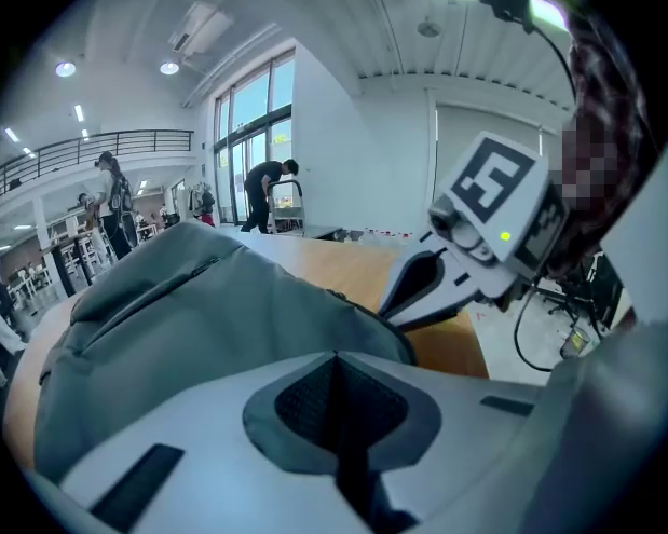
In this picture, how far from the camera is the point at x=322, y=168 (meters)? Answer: 2.554 m
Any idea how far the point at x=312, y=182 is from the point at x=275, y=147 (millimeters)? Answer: 1483 mm
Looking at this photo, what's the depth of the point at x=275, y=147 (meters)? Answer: 3.020 m
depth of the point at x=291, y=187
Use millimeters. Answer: 2909 mm
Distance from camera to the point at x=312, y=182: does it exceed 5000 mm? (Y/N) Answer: N
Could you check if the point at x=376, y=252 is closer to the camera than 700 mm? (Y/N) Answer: Y
